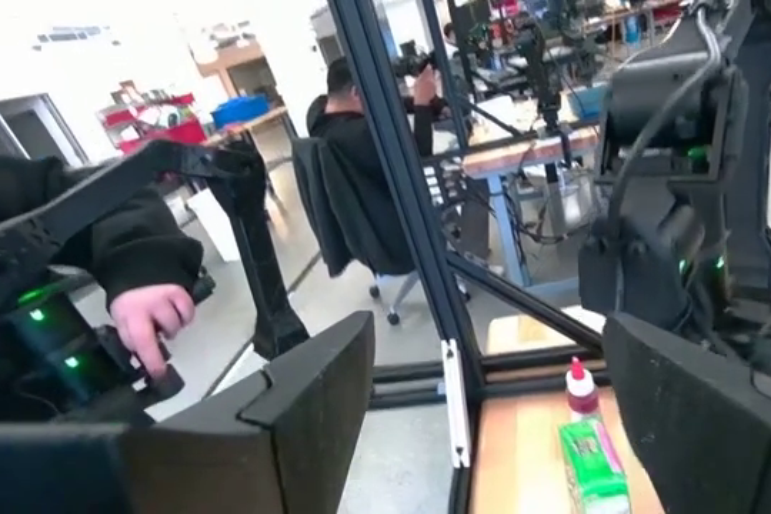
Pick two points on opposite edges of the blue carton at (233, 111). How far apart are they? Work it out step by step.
Actual size: about 54.9 cm
Edge pixels: (213, 117), (267, 102)
Apparent size = sqrt((267 - 213)^2 + (117 - 102)^2) = 56 px
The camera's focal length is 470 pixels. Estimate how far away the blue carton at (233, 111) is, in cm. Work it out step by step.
Depth = focal length * actual size / apparent size = 470 * 54.9 / 56 = 460.8 cm
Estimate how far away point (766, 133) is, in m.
0.459
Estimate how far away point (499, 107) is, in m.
2.293
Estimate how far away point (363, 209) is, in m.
2.104
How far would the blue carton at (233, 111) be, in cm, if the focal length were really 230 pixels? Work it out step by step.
Depth = focal length * actual size / apparent size = 230 * 54.9 / 56 = 225.5 cm
